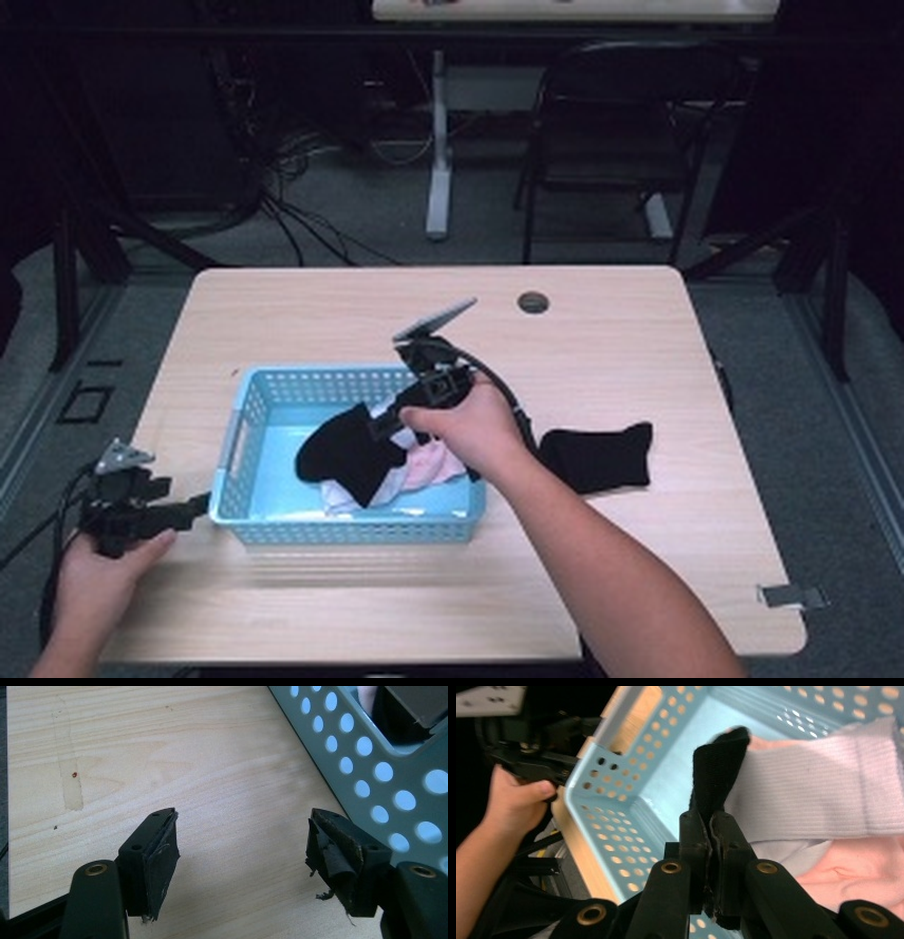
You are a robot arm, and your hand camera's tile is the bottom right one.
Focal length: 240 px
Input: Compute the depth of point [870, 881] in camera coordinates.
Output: 5.8 in
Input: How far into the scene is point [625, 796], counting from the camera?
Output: 11.5 in
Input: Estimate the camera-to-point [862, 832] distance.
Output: 5.8 in
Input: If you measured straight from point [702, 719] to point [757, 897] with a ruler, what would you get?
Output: 9.6 in
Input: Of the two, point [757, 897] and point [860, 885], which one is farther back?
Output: point [860, 885]
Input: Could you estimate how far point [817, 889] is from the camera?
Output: 6.5 in
